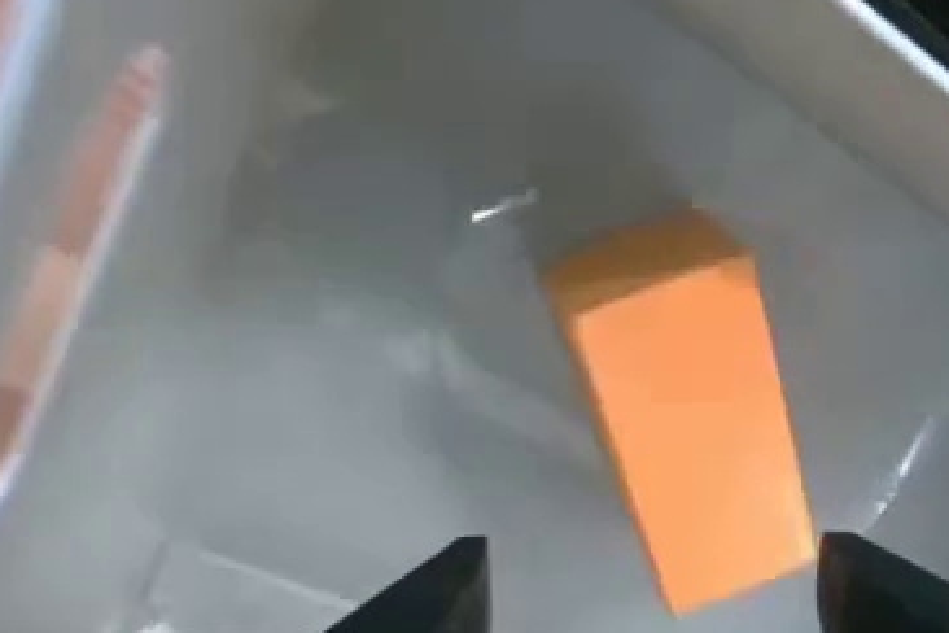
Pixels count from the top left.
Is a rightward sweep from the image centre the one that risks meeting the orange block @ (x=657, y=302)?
yes

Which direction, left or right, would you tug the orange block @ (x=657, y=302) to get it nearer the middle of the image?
left

